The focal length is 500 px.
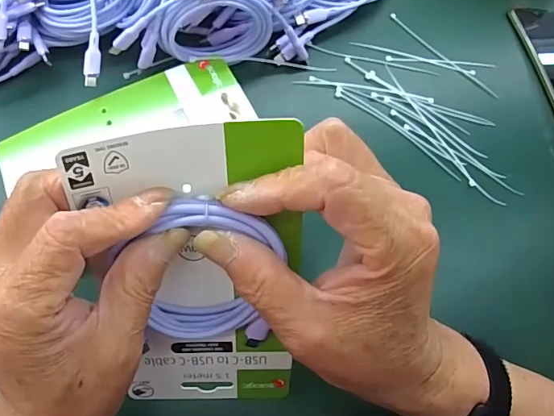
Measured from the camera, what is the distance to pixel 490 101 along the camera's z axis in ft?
1.354

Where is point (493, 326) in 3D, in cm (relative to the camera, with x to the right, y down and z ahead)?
(17.0, 8.1, 34.6)

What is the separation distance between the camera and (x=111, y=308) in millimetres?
193

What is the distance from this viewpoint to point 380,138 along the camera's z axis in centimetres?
38.5

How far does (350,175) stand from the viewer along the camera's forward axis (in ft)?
0.610

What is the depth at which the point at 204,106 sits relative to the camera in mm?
345

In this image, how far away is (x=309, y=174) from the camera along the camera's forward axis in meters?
0.187

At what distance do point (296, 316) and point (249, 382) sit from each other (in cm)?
10.1

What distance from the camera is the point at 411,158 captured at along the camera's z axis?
1.247 ft

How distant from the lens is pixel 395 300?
196 mm

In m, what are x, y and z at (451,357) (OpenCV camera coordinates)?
(0.094, 0.072, 0.239)

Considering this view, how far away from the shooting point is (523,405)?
257 millimetres

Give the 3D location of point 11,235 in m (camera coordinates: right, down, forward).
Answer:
(-0.104, 0.009, 0.176)
